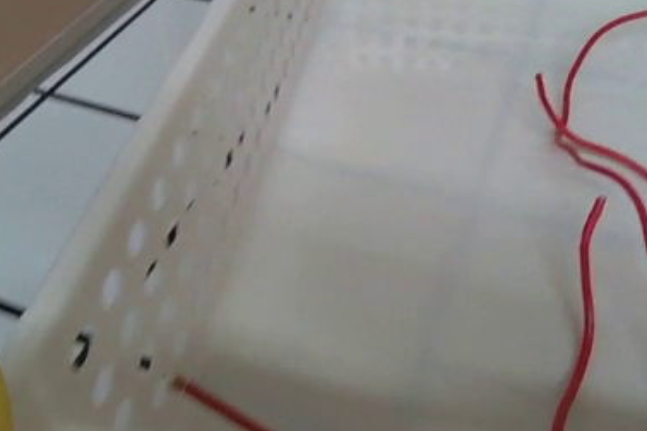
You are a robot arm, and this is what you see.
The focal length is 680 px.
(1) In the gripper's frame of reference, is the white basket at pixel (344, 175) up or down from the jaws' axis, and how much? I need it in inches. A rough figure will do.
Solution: down 2
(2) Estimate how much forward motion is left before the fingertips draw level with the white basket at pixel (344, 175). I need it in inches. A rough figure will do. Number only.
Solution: 6
